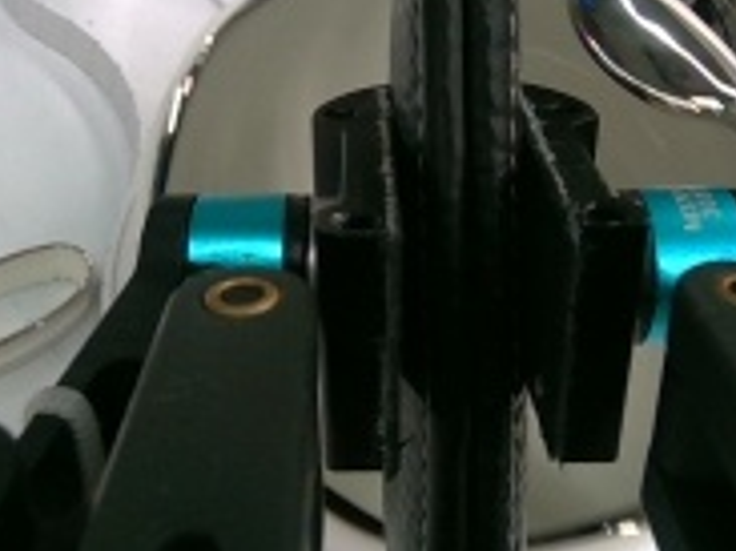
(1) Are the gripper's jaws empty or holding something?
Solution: Holding something
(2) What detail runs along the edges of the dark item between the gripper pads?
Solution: A line of stitching runs along its edges.
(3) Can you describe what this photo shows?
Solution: A black gripper with shiny blue metallic parts has its two pads on either side of a dark, upright item with stitched edges. Behind it is a greyish surface with a shiny rim, with a shiny metal object at the top right. Pale, whitish shapes are visible on the left.
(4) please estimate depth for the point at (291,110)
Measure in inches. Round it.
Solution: 7in
